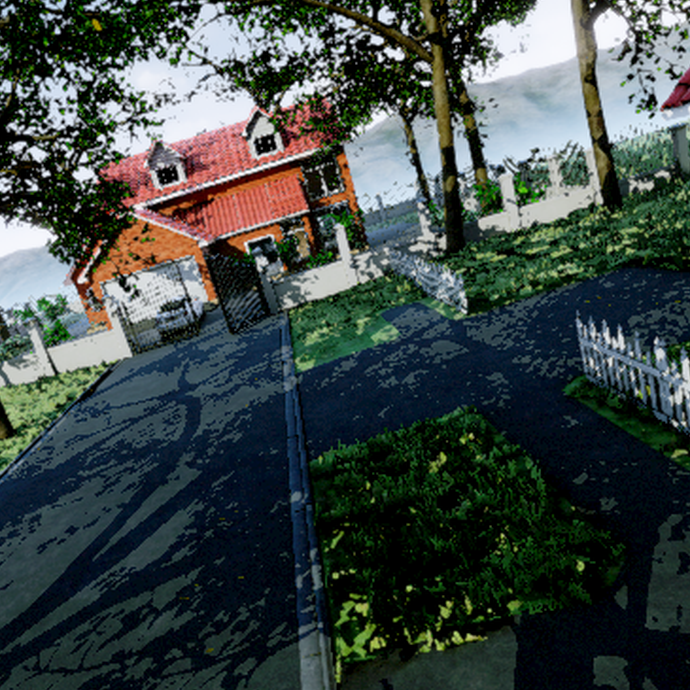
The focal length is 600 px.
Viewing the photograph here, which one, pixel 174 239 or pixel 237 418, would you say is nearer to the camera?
pixel 237 418

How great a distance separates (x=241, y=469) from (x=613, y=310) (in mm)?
7751

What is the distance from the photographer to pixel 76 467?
40.0 ft

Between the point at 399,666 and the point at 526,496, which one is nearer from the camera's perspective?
the point at 399,666

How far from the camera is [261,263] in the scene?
23.7m

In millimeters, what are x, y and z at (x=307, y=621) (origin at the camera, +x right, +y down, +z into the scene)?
(-393, 2791, 5954)

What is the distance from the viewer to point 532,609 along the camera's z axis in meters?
5.25

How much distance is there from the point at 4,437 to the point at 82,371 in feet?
23.6

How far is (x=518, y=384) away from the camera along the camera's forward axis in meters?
10.2

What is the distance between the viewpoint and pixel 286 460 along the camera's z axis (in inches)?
392

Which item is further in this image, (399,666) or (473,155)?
(473,155)

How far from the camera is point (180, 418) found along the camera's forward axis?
13663mm

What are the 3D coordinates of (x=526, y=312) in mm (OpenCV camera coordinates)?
(3935, -670, 13918)

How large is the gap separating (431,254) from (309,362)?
34.9 feet

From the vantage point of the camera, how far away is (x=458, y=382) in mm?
10980

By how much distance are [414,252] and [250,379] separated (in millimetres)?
11307

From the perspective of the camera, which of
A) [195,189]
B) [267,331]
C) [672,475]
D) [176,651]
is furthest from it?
[195,189]

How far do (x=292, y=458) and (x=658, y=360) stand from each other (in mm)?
5428

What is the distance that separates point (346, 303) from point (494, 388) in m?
11.1

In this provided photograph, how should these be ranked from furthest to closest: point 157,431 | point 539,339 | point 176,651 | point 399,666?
point 157,431 → point 539,339 → point 176,651 → point 399,666

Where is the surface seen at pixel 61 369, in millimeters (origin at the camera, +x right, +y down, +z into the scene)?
(-11648, 1023, 23677)

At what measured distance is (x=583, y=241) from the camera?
61.8 ft

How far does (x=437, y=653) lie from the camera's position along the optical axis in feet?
16.7
